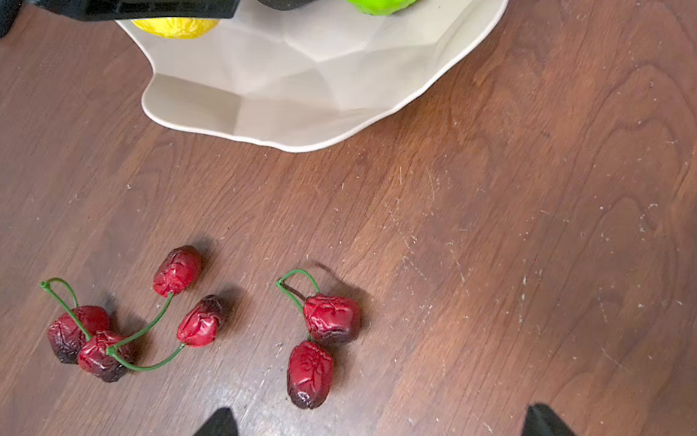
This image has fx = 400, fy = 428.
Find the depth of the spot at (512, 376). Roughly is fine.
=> ~21 centimetres.
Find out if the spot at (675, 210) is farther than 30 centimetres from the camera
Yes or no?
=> No.
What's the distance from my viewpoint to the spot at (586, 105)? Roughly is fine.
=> ~22 centimetres.
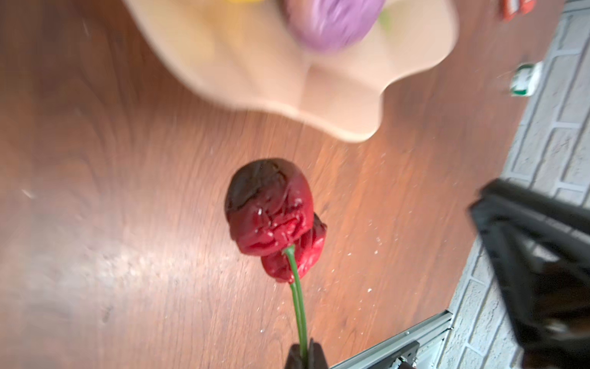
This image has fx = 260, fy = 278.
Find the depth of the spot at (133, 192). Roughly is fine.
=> ~15 centimetres.
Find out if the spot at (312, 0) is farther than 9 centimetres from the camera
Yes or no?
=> Yes.
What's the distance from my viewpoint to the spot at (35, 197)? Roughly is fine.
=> ~13 centimetres.
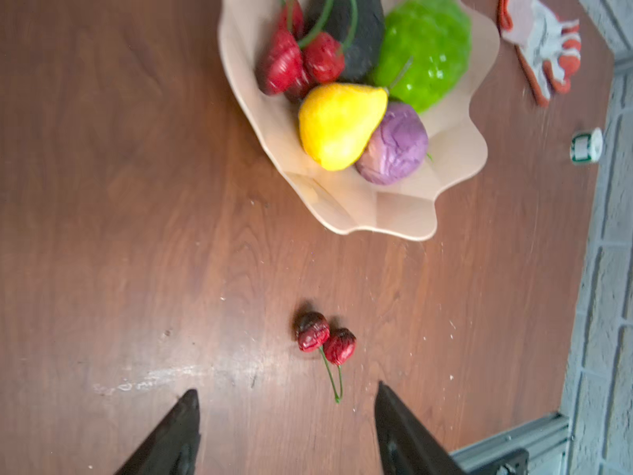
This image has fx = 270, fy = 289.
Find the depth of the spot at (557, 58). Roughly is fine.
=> ~47 centimetres.
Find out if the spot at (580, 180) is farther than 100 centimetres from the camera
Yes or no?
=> No.
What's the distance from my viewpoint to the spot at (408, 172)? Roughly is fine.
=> ~22 centimetres.
